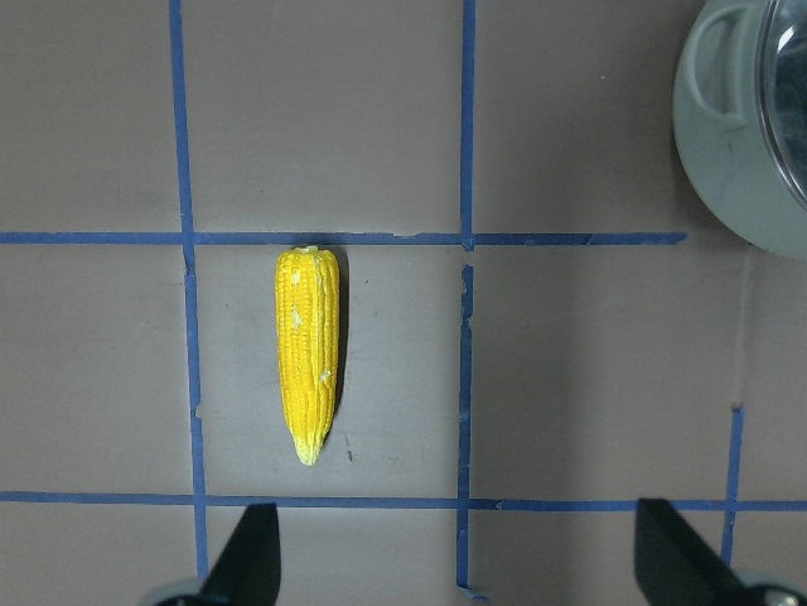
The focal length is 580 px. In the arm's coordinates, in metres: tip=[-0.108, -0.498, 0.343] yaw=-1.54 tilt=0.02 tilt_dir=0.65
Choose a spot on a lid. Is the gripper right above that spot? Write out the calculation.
Lid: pixel (783, 129)
Going straight down, the gripper lands at: (430, 334)
Error right in the picture ≈ 0.215 m
Error up in the picture ≈ 0.140 m
Picture right, in the arm's axes = (cos(yaw), sin(yaw)) = (cos(-1.54), sin(-1.54)) = (0.031, -1.000)
Picture up, in the arm's axes = (-sin(yaw), cos(yaw)) = (1.000, 0.031)
Move = error right · picture right + error up · picture up = 0.215 · (0.031, -1.000) + 0.140 · (1.000, 0.031) = (0.147, -0.211) m
New position = tip + move = (-0.108, -0.498) + (0.147, -0.211) = (0.039, -0.709) m
Distance to move = √(0.147² + (-0.211)²) = 0.257 m
Lined up (within 0.02 m)? 0.257 ≥ 0.02, so no
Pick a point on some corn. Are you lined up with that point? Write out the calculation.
Corn: pixel (307, 278)
Going straight down, the gripper lands at: (430, 334)
Error right in the picture ≈ -0.095 m
Error up in the picture ≈ 0.053 m
Picture right, in the arm's axes = (cos(yaw), sin(yaw)) = (cos(-1.54), sin(-1.54)) = (0.031, -1.000)
Picture up, in the arm's axes = (-sin(yaw), cos(yaw)) = (1.000, 0.031)
Move = error right · picture right + error up · picture up = -0.095 · (0.031, -1.000) + 0.053 · (1.000, 0.031) = (0.050, 0.097) m
New position = tip + move = (-0.108, -0.498) + (0.050, 0.097) = (-0.058, -0.401) m
Distance to move = √(0.050² + 0.097²) = 0.109 m
Lined up (within 0.02 m)? 0.109 ≥ 0.02, so no
